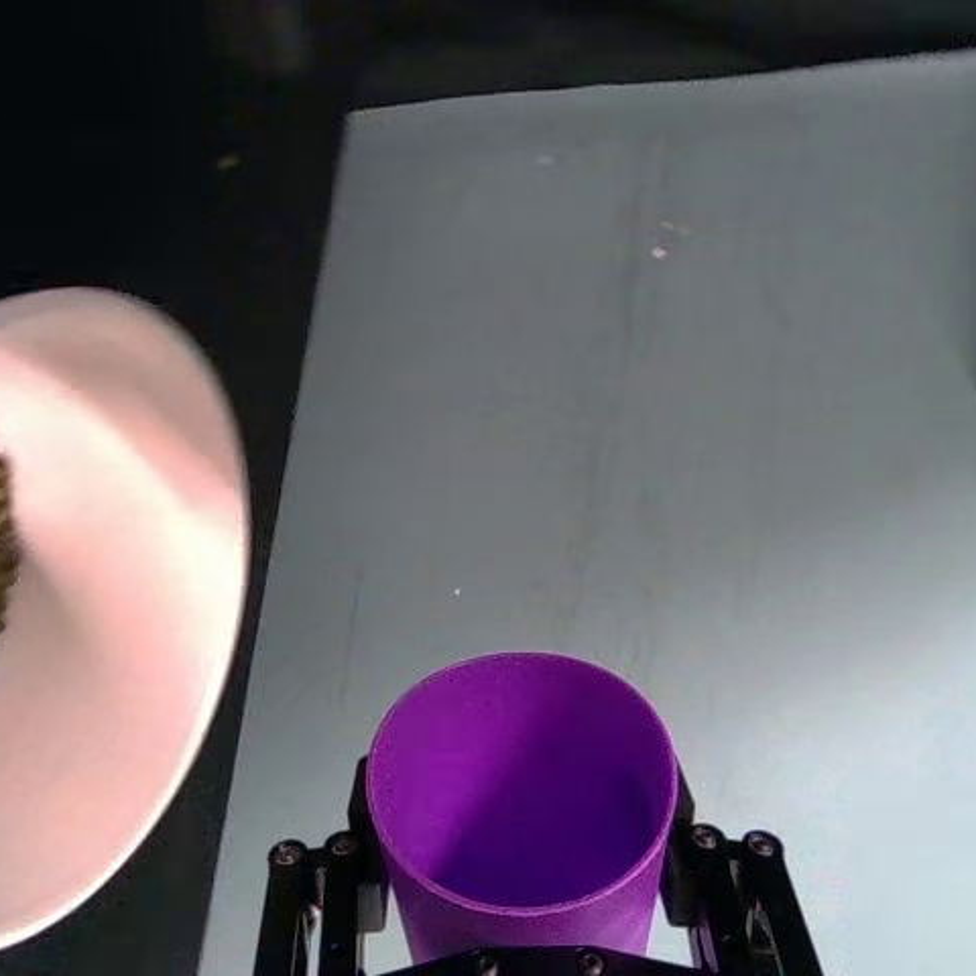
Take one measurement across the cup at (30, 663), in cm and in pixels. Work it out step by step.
True size ≈ 12.6 cm
Opposite edges: (30, 295), (30, 934)
Size in pixels = 934 - 295 = 639 px
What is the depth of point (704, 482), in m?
0.681
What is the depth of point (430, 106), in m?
0.788
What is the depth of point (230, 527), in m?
0.230
